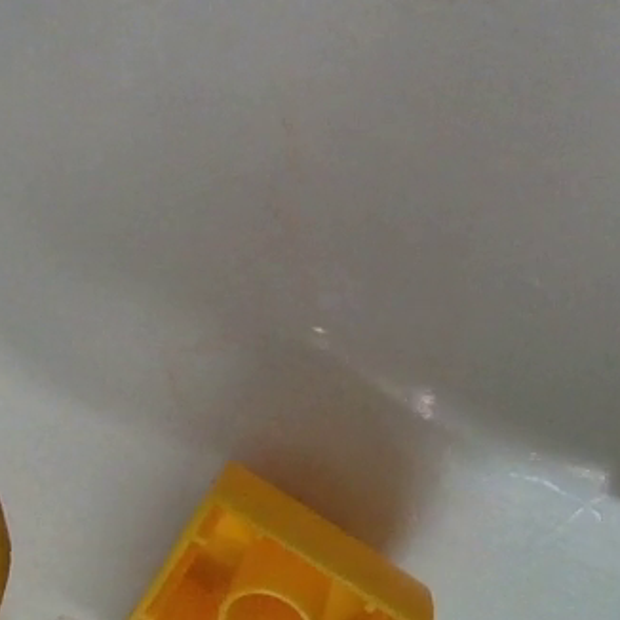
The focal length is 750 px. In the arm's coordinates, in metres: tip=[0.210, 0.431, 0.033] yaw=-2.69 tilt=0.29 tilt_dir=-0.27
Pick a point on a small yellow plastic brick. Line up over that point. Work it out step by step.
Small yellow plastic brick: pixel (271, 615)
Spot straight below the gripper: (322, 529)
Gap right in the image ~ -0.006 m
Gap up in the image ~ -0.012 m
Image right, in the arm's axes = (cos(yaw), sin(yaw)) = (cos(-2.69), sin(-2.69)) = (-0.900, -0.436)
Image up, in the arm's axes = (-sin(yaw), cos(yaw)) = (0.436, -0.900)
Move = gap right * image right + gap up * image up = -0.006 * (-0.900, -0.436) + (-0.012) * (0.436, -0.900) = (0.000, 0.013) m
Goal = tip + move = (0.210, 0.431) + (0.000, 0.013) = (0.210, 0.444) m
Distance to move = sqrt(0.000**2 + 0.013**2) = 0.013 m
Lined up to begin with (within 0.02 m)? 0.013 < 0.02, so yes
